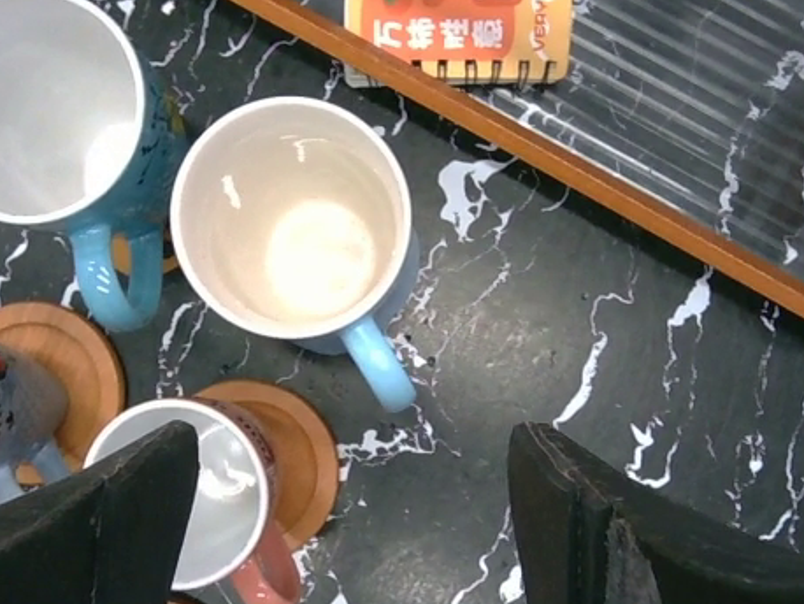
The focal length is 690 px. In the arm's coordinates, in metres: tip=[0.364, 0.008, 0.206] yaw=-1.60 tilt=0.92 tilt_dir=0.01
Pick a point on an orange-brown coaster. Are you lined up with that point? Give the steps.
Orange-brown coaster: at (301, 438)
Spot straight below the gripper: (380, 406)
Offset right in the image ≈ -0.038 m
Offset up in the image ≈ -0.015 m
Image right, in the arm's axes = (cos(yaw), sin(yaw)) = (cos(-1.60), sin(-1.60)) = (-0.029, -1.000)
Image up, in the arm's axes = (-sin(yaw), cos(yaw)) = (1.000, -0.029)
Move = offset right · image right + offset up · image up = -0.038 · (-0.029, -1.000) + (-0.015) · (1.000, -0.029) = (-0.014, 0.038) m
New position = tip + move = (0.364, 0.008) + (-0.014, 0.038) = (0.350, 0.046) m
Distance to move = √((-0.014)² + 0.038²) = 0.040 m
Lined up (within 0.02 m)? 0.040 ≥ 0.02, so no
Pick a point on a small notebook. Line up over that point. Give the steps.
Small notebook: at (467, 2)
Spot straight below the gripper: (380, 406)
Offset right in the image ≈ 0.042 m
Offset up in the image ≈ 0.189 m
Image right, in the arm's axes = (cos(yaw), sin(yaw)) = (cos(-1.60), sin(-1.60)) = (-0.029, -1.000)
Image up, in the arm's axes = (-sin(yaw), cos(yaw)) = (1.000, -0.029)
Move = offset right · image right + offset up · image up = 0.042 · (-0.029, -1.000) + 0.189 · (1.000, -0.029) = (0.188, -0.047) m
New position = tip + move = (0.364, 0.008) + (0.188, -0.047) = (0.552, -0.039) m
Distance to move = √(0.188² + (-0.047)²) = 0.194 m
Lined up before moving (within 0.02 m)? 0.194 ≥ 0.02, so no
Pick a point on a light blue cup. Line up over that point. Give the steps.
Light blue cup: at (295, 244)
Spot straight below the gripper: (380, 406)
Offset right in the image ≈ -0.040 m
Offset up in the image ≈ 0.078 m
Image right, in the arm's axes = (cos(yaw), sin(yaw)) = (cos(-1.60), sin(-1.60)) = (-0.029, -1.000)
Image up, in the arm's axes = (-sin(yaw), cos(yaw)) = (1.000, -0.029)
Move = offset right · image right + offset up · image up = -0.040 · (-0.029, -1.000) + 0.078 · (1.000, -0.029) = (0.079, 0.038) m
New position = tip + move = (0.364, 0.008) + (0.079, 0.038) = (0.443, 0.046) m
Distance to move = √(0.079² + 0.038²) = 0.088 m
Lined up before moving (within 0.02 m)? 0.088 ≥ 0.02, so no
